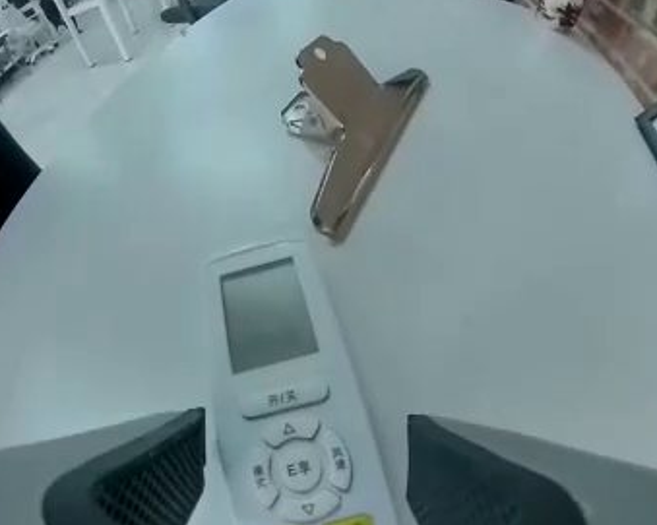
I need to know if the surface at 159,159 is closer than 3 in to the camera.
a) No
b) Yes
a

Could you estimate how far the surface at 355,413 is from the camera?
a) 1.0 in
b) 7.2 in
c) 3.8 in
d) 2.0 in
c

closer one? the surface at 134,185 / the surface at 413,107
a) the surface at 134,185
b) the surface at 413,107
a

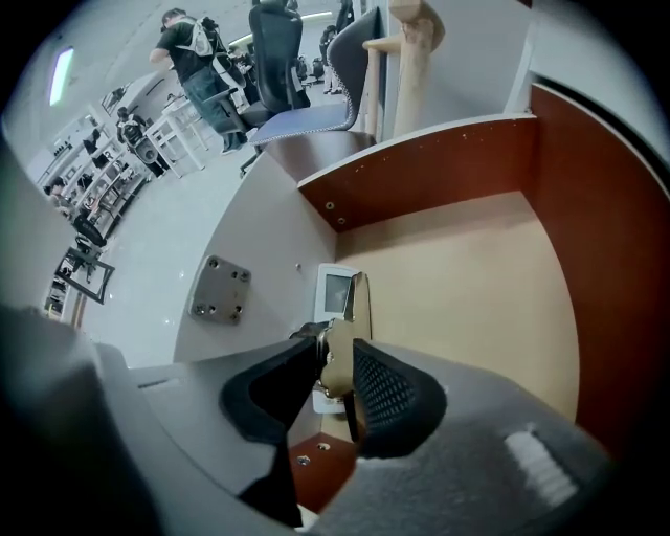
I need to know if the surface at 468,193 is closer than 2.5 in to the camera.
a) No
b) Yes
a

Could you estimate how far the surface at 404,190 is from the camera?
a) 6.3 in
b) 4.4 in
a

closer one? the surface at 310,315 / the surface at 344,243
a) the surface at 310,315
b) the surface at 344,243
a

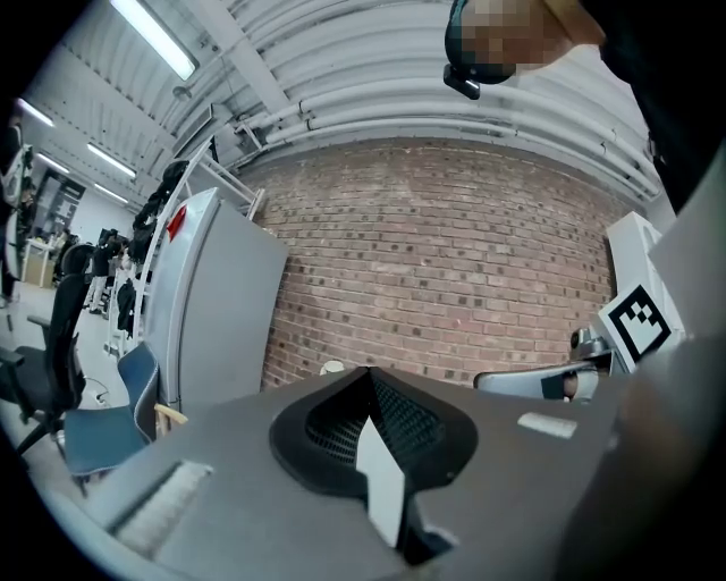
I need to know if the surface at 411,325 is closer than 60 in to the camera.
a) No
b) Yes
b

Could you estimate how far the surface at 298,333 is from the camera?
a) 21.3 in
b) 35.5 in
b

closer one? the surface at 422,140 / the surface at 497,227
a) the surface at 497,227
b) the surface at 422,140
a

